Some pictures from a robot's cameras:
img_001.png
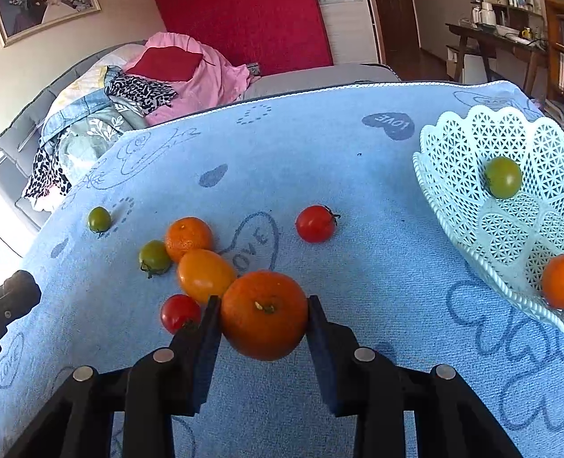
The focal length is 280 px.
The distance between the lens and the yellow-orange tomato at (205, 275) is 0.167 m.
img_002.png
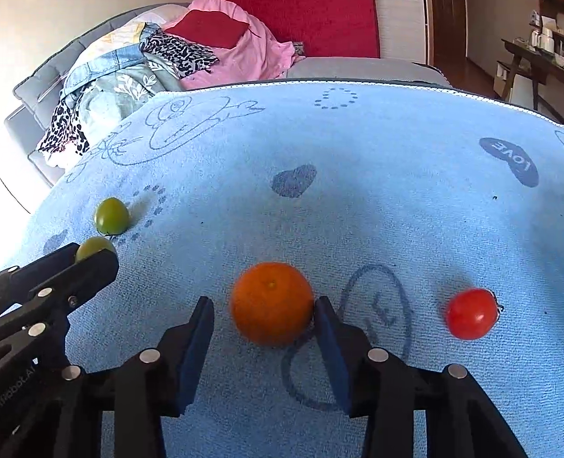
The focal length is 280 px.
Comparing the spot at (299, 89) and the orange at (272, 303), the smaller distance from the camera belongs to the orange at (272, 303).
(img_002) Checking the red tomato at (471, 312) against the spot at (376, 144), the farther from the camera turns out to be the spot at (376, 144).
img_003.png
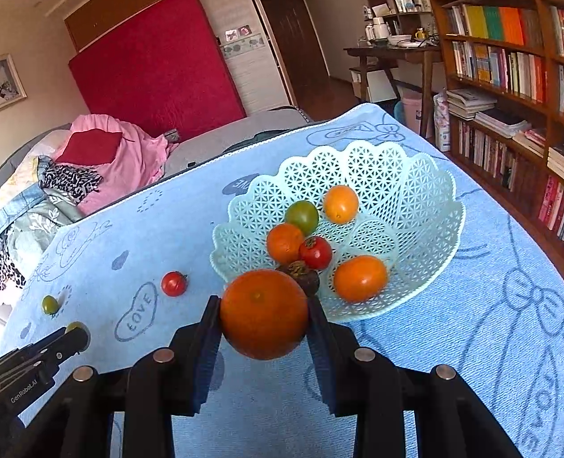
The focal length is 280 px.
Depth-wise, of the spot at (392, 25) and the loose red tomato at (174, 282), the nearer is the loose red tomato at (174, 282).
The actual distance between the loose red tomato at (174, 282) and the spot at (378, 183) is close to 0.238 m.
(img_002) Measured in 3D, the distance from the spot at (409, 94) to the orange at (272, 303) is 0.323 m.
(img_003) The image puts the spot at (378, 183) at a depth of 0.278 m.
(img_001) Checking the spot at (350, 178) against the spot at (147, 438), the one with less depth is the spot at (147, 438).
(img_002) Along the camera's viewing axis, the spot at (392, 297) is 0.134 m out.
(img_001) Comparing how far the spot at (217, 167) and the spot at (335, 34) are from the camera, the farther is the spot at (335, 34).
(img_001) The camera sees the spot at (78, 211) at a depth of 0.326 m.
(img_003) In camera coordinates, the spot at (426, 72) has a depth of 1.297 m.
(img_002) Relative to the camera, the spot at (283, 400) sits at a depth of 0.108 m.
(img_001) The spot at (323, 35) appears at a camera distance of 2.306 m.
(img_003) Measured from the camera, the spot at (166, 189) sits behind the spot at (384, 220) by 0.241 m.
